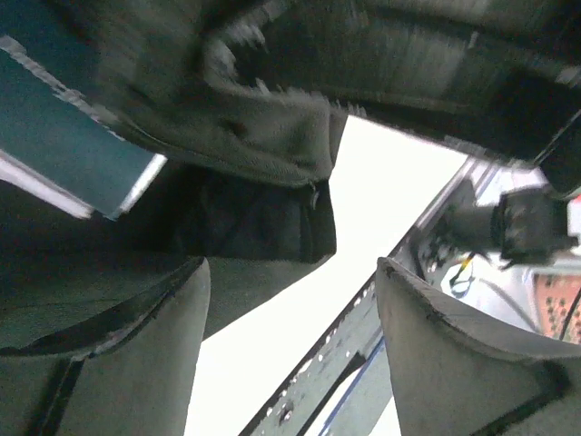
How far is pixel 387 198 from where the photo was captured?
42.8 cm

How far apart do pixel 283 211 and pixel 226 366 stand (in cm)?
13.0

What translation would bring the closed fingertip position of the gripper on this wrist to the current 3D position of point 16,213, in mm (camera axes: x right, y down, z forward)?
(-129, -20, 34)

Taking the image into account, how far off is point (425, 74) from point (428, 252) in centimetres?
42.1

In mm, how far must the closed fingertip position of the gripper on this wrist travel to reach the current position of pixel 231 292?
48

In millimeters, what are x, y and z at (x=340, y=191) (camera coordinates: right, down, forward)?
(48, -25, 371)

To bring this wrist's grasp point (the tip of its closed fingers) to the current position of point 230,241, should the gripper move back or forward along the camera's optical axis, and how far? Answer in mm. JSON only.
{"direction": "forward", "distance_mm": 75}

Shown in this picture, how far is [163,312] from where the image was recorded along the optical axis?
9.7 cm

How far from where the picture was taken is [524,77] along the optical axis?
85 mm

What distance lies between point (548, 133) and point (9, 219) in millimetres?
212

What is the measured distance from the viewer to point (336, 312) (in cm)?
35.8

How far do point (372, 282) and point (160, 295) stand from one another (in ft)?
1.054

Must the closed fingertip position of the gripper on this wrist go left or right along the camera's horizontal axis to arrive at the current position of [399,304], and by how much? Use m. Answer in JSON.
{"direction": "right", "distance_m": 0.031}

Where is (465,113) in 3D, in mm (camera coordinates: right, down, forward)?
(42, -25, 93)

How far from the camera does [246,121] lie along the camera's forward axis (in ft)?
0.376

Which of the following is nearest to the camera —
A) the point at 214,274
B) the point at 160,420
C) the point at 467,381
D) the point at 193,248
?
the point at 467,381

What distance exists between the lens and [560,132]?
0.279 feet

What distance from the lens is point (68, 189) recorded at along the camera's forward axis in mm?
137

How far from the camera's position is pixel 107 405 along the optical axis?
0.069 metres

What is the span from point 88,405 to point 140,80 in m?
0.063

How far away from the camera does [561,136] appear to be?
0.283ft

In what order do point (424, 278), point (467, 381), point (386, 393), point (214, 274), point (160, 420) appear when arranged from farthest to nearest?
1. point (424, 278)
2. point (386, 393)
3. point (214, 274)
4. point (160, 420)
5. point (467, 381)

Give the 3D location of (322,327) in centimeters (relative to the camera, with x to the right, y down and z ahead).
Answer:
(2.9, 9.7, 34.5)

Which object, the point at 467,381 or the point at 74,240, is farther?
the point at 74,240

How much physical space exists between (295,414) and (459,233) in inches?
11.93

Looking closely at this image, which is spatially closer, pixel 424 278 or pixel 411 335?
pixel 411 335

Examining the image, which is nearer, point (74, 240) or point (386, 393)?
point (74, 240)
